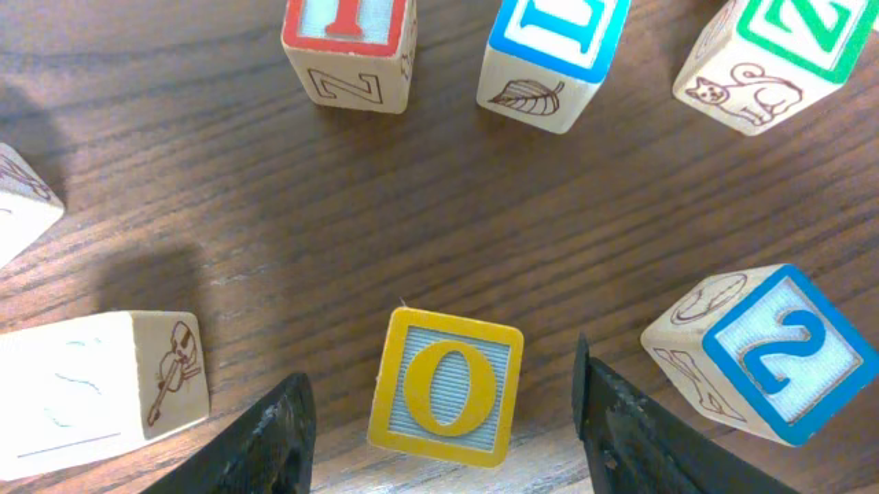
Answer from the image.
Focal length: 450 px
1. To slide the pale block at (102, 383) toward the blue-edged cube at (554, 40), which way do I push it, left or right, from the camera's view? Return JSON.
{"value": "right"}
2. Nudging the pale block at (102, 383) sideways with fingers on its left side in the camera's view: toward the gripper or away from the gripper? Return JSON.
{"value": "toward the gripper"}
